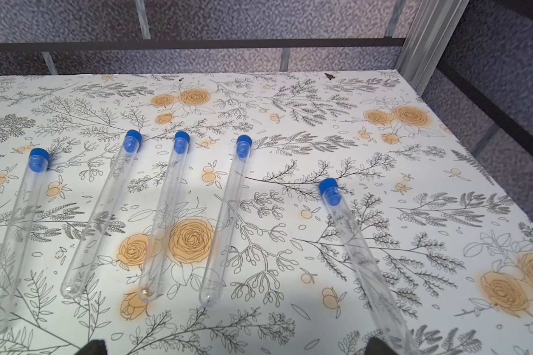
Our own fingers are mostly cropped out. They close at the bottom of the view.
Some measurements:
Moving straight along its axis, the tool tip reaches the level of the test tube located at column 83, row 264 after 9cm.
Relative to the jaws, the side-to-side position of the test tube located at column 83, row 264 is 11cm left.
